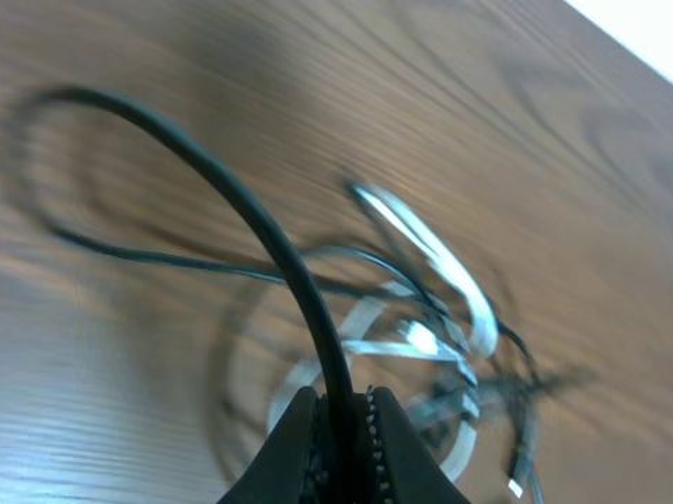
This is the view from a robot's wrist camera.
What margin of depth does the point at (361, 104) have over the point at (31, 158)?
7.8 centimeters
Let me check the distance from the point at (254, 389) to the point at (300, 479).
18.7 centimeters
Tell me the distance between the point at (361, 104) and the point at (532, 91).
15.9 centimeters
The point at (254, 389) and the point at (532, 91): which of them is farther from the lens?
The point at (532, 91)
